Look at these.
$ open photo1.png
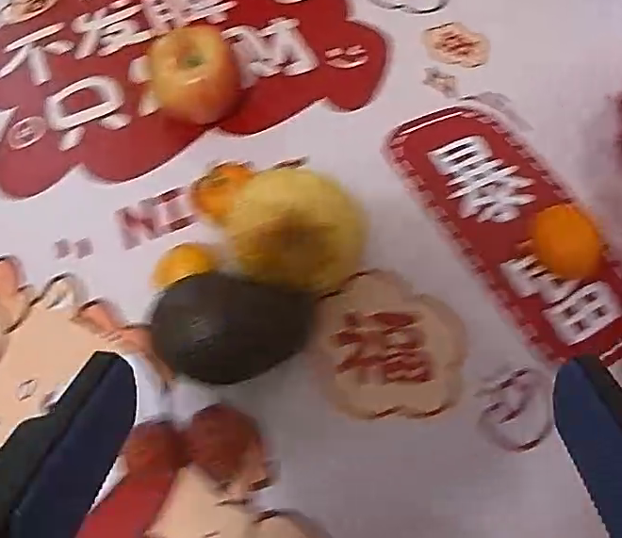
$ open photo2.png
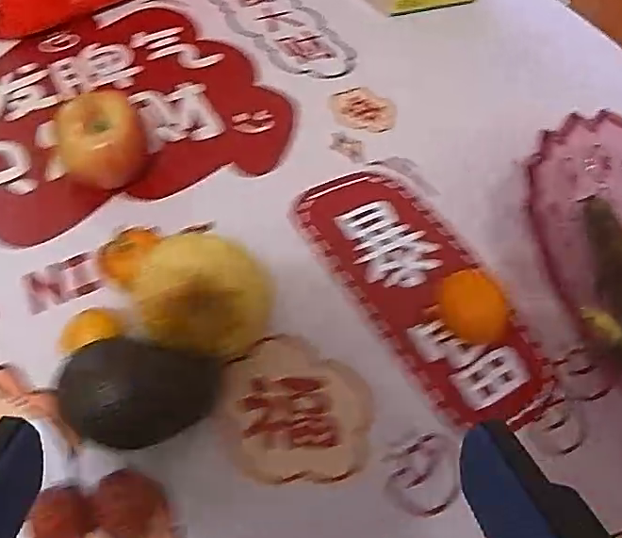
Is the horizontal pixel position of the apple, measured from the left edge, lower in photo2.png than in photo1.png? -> Yes.
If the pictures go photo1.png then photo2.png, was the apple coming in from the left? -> No.
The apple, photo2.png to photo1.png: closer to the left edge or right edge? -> Right edge.
